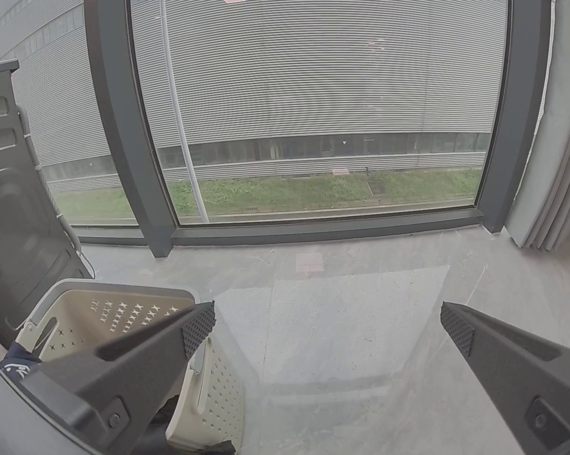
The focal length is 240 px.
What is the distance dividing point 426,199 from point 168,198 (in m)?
1.146

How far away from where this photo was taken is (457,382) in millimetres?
469

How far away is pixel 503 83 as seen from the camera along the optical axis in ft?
1.944

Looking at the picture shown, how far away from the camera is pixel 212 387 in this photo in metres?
0.355

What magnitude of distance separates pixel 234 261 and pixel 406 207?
0.773 meters

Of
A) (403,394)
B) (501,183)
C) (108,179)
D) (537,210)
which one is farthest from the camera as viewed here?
(108,179)

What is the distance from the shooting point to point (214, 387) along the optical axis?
14.40 inches

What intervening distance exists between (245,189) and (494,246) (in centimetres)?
109.0

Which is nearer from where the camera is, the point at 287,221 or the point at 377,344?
the point at 377,344

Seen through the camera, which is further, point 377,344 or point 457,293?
point 457,293

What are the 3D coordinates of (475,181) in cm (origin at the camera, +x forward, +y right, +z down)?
(88.5, 88.2, -18.6)

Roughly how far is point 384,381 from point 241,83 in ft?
3.224

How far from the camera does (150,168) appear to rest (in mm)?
882

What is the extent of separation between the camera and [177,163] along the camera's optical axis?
0.919 metres

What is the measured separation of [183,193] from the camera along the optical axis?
39.39 inches

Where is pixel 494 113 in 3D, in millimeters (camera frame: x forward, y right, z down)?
(684, 866, -448)

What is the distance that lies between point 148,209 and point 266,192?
1.546 feet

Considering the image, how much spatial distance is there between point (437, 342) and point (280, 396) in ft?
1.443

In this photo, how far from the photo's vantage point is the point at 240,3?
0.560 m

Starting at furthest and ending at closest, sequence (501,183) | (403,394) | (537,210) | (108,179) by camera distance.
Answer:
1. (108,179)
2. (501,183)
3. (537,210)
4. (403,394)

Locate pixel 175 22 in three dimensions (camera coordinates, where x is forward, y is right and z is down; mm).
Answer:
(600, -401, -662)

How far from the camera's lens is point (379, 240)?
37.37 inches

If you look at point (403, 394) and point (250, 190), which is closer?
point (403, 394)
